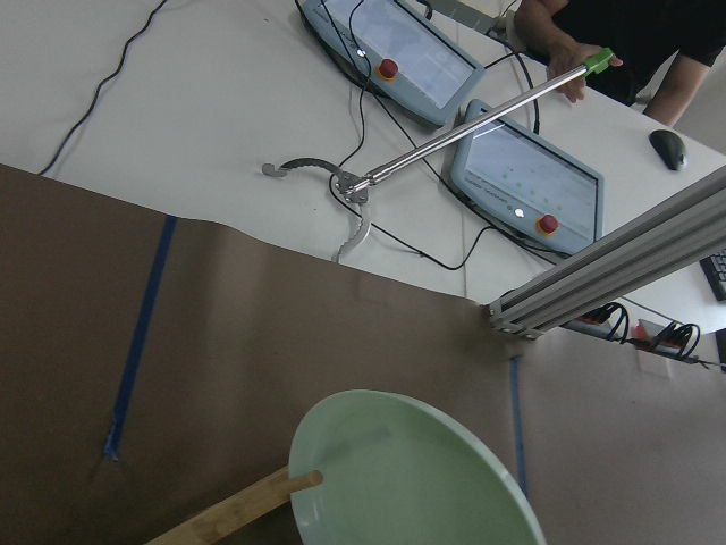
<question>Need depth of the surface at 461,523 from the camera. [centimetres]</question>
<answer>31.3 centimetres</answer>
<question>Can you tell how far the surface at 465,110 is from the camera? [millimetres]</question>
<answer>950 millimetres</answer>
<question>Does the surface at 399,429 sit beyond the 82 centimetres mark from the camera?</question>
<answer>Nope</answer>
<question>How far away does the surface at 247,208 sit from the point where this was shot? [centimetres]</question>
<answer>68.1 centimetres</answer>
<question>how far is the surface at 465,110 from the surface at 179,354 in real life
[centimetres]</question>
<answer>69.9 centimetres</answer>
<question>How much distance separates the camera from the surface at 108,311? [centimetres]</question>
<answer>45.6 centimetres</answer>
